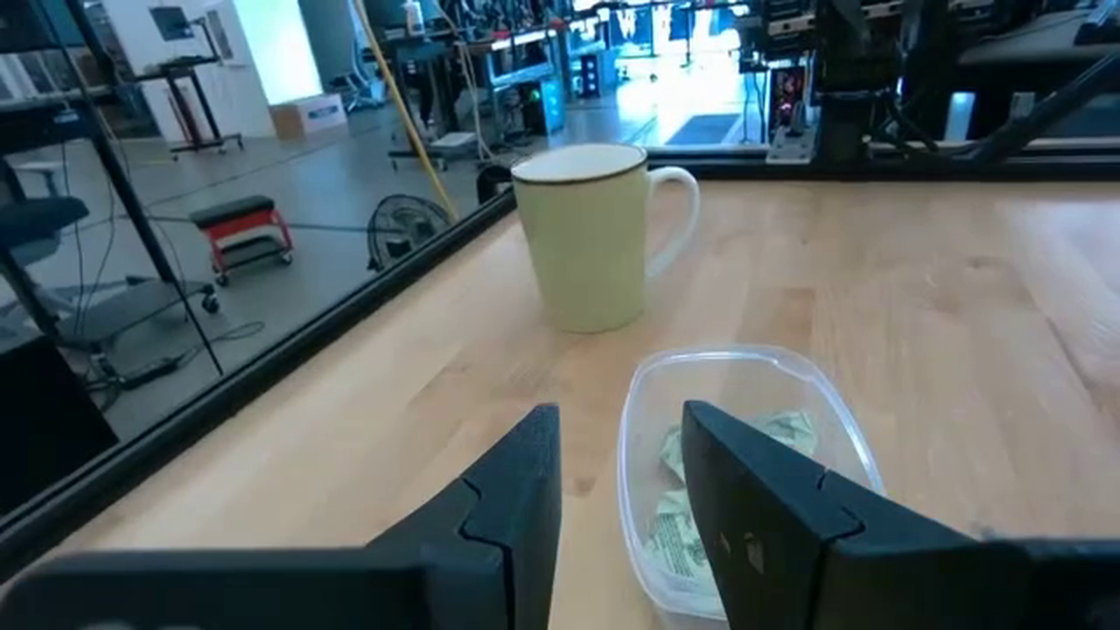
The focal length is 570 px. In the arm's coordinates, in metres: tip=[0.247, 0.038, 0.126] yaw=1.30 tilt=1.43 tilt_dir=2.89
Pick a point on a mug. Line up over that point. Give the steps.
Mug: pixel (585, 186)
Going straight down, the gripper lands: below the image
Offset right in the image ~ -0.002 m
Offset up in the image ~ 0.265 m
Image right, in the arm's axes = (cos(yaw), sin(yaw)) = (cos(1.30), sin(1.30)) = (0.267, 0.964)
Image up, in the arm's axes = (-sin(yaw), cos(yaw)) = (-0.964, 0.267)
Move = offset right * image right + offset up * image up = -0.002 * (0.267, 0.964) + 0.265 * (-0.964, 0.267) = (-0.256, 0.069) m
New position = tip + move = (0.247, 0.038) + (-0.256, 0.069) = (-0.009, 0.107) m
Length of the move = sqrt((-0.256)**2 + 0.069**2) = 0.265 m
Lined up before moving (within 0.02 m)? 0.265 >= 0.02, so no
